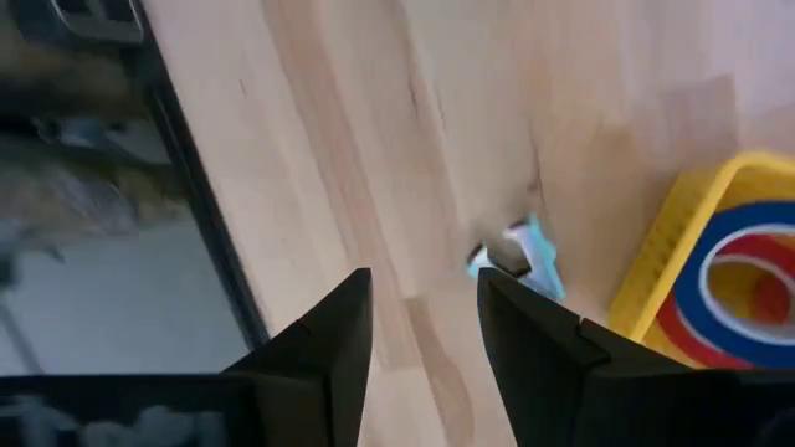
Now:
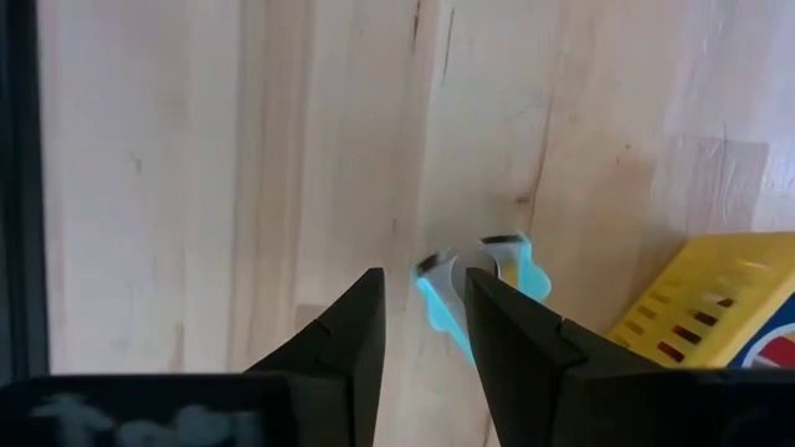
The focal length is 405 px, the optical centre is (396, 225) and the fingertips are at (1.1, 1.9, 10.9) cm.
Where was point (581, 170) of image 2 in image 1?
[570, 152]
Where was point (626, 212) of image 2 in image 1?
[618, 171]
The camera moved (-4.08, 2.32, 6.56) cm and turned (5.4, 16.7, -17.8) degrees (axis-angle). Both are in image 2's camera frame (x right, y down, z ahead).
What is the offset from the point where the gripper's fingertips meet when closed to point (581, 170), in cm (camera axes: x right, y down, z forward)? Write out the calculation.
In image 1: (570, 152)
Lens distortion: small
Corrected for the turn = (570, 152) rotated by (-5.4, -16.7, 17.8) degrees = (450, 229)
Parallax in x = 450 - 581 = -131 px
Pixels from centre = 450 - 396 = 54 px
Depth = (focal length · move right - pixels from centre · move ahead) / parallax = (405 · (-4.08) - 54 · 6.56) / (-131) = (-1652.4 - 354.24) / (-131) = -2006.64 / (-131) = 15.3 cm
Right of the camera = (x - centre x) · depth / focal length = (581 - 396) · 15.3 / 405 = 7.0 cm
Down from the camera = (y - centre y) · depth / focal length = (170 - 225) · 15.3 / 405 = -2.1 cm
Offset = (right, down, depth) - fingertips = (7.0, -2.1, 15.3) - (1.1, 1.9, 10.9) = (5.9, -4.0, 4.4) cm
Between the fingers? no
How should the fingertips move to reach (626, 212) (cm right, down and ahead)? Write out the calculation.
In image 1: (618, 171)
Lens distortion: small
Corrected for the turn = (618, 171) rotated by (-5.4, -16.7, 17.8) degrees = (483, 259)
Parallax in x = 483 - 626 = -143 px
Pixels from centre = 483 - 396 = 87 px
Depth = (focal length · move right - pixels from centre · move ahead) / parallax = (405 · (-4.08) - 87 · 6.56) / (-143) = (-1652.4 - 570.72) / (-143) = -2223.12 / (-143) = 15.5 cm
Right of the camera = (x - centre x) · depth / focal length = (626 - 396) · 15.5 / 405 = 8.8 cm
Down from the camera = (y - centre y) · depth / focal length = (212 - 225) · 15.5 / 405 = -0.5 cm
Offset = (right, down, depth) - fingertips = (8.8, -0.5, 15.5) - (1.1, 1.9, 10.9) = (7.7, -2.4, 4.6) cm
Between the fingers? no
